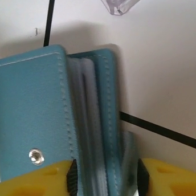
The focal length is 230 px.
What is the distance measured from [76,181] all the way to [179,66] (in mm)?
66

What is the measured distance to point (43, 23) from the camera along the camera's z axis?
0.417 ft

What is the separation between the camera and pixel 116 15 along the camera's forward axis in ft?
0.341

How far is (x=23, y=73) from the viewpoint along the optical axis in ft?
0.363

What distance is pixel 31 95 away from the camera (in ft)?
0.360

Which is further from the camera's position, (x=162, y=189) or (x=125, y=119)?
(x=125, y=119)

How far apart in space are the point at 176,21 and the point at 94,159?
7.1 centimetres

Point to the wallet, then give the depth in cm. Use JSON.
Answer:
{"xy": [29, 114], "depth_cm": 11.3}

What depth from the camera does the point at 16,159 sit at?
0.123 metres

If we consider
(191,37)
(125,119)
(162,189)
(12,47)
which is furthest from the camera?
(12,47)

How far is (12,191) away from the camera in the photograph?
70 millimetres

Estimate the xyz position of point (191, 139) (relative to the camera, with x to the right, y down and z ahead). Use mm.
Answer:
(40, 17, 95)

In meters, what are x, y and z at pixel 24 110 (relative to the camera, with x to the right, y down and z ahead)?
(-0.037, 0.006, 0.114)

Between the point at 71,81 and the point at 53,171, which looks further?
the point at 71,81

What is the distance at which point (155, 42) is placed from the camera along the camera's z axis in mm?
97

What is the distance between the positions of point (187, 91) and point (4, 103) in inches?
3.67

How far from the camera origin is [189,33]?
0.089m

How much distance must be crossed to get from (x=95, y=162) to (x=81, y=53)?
2.11 inches
